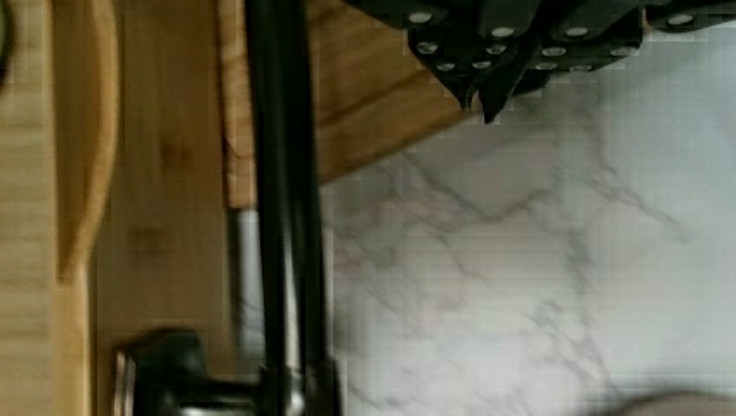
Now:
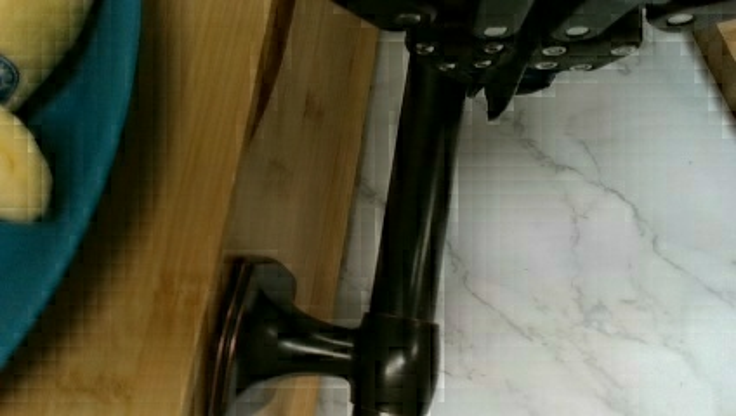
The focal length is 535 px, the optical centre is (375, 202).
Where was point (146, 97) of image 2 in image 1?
out of view
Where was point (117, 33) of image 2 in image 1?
out of view
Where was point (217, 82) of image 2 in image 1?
out of view
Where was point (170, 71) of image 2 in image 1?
out of view
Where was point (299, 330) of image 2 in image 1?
moved
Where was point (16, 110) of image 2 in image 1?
out of view
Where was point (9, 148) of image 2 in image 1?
out of view
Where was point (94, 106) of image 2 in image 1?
out of view
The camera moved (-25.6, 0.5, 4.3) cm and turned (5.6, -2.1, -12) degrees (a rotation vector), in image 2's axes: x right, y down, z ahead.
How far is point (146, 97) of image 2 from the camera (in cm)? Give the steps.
Match in image 1: out of view, so can't triangulate
Depth by eye ~ 14.5 cm
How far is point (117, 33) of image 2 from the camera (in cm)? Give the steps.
Match in image 1: out of view, so can't triangulate
Depth by eye ~ 12.9 cm
